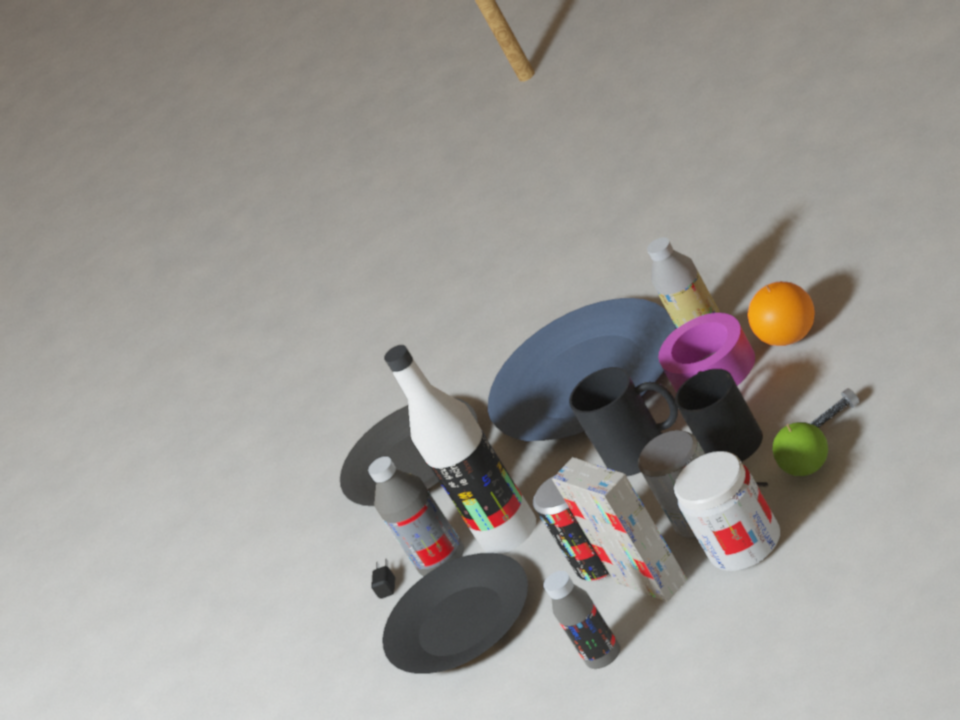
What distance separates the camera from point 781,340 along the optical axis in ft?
9.951

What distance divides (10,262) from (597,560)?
1.750 metres

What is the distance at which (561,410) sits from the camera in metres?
3.177

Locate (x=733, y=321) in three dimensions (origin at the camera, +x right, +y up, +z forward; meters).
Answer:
(0.315, 0.048, 3.071)

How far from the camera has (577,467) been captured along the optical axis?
9.101ft

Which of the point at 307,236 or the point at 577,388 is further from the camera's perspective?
the point at 307,236

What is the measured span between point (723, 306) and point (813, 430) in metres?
0.394

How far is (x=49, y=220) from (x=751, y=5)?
4.383 ft

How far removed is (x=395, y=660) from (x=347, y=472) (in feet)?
1.349

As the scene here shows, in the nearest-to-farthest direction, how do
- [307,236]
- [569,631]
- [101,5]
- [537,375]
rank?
1. [569,631]
2. [537,375]
3. [307,236]
4. [101,5]

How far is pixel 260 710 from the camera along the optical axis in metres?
3.000

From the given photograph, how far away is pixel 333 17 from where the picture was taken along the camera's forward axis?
174.47 inches

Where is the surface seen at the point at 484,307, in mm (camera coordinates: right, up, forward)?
(6, 73, 3458)

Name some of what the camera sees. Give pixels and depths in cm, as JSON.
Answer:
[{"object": "bottle", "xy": [414, 517], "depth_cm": 298.8}]

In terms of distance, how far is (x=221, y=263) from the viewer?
12.859ft

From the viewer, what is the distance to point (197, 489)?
135.65 inches

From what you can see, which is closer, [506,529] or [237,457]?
[506,529]

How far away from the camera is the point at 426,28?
422.1 centimetres
